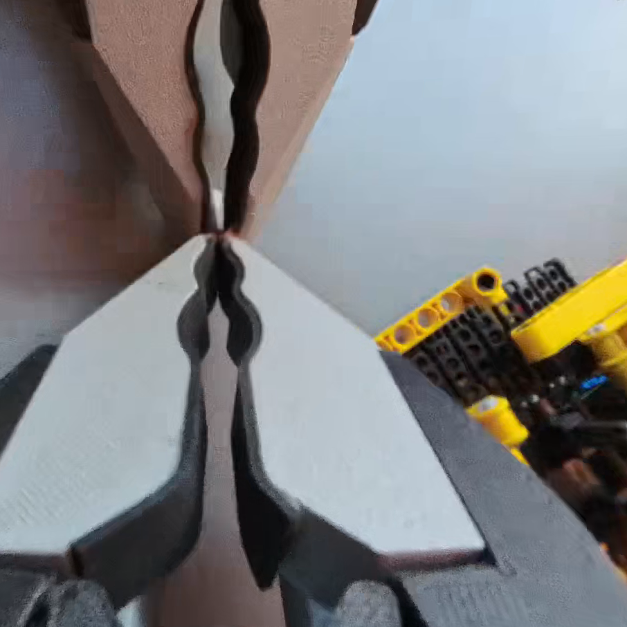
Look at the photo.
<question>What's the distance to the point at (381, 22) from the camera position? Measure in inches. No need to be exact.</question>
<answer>8 inches.</answer>
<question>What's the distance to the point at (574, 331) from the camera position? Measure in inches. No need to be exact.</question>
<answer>6 inches.</answer>
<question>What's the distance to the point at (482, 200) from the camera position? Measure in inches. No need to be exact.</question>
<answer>8 inches.</answer>
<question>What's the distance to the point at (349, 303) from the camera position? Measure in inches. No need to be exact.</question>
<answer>7 inches.</answer>
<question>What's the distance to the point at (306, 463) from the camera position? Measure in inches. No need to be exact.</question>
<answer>3 inches.</answer>
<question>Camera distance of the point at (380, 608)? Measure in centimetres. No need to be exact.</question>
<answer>6 centimetres.</answer>
